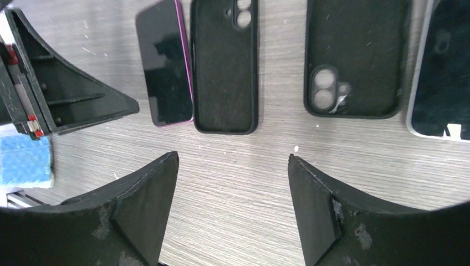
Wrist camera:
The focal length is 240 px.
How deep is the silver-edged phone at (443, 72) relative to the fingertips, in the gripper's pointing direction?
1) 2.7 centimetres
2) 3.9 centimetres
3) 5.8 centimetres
3)
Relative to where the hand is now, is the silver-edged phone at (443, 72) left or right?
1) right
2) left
1)
